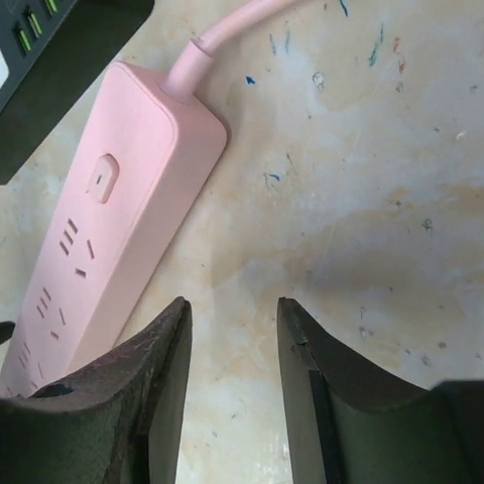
[request] left or right of the gripper, the black power strip at column 29, row 50?
[reply] Left.
[request] Tool tip moves 5 cm along its heading. Still short of the black power strip at column 29, row 50 afterwards?
[reply] Yep.
